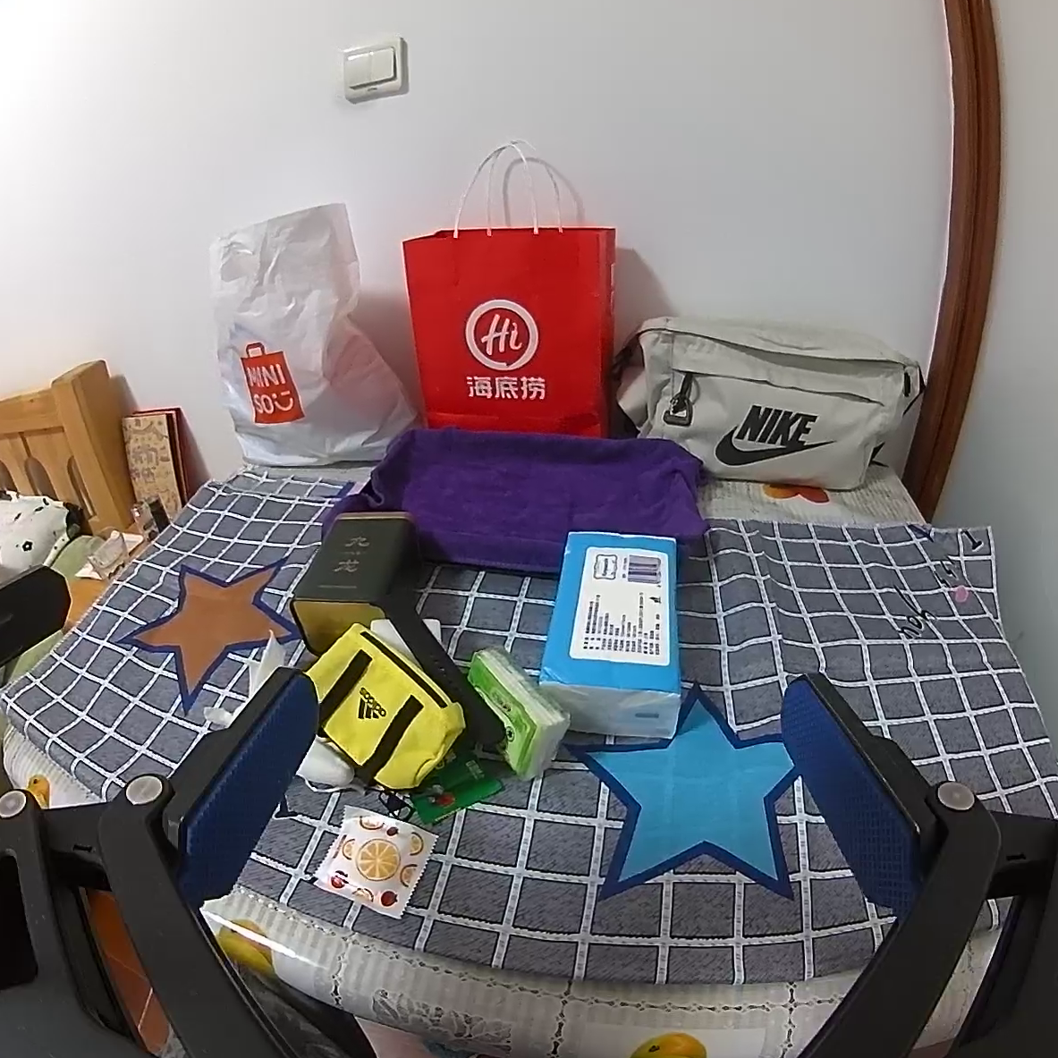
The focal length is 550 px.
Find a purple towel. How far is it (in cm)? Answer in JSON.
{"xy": [486, 499], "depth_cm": 60.5}
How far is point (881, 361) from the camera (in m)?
0.558
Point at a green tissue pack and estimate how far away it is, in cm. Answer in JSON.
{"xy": [537, 725], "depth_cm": 30.4}
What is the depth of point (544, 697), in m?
0.330
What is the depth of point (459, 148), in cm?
59.4
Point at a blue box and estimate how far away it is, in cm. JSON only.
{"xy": [611, 652], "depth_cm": 34.7}
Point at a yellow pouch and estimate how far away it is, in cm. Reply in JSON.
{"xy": [387, 717], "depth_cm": 31.0}
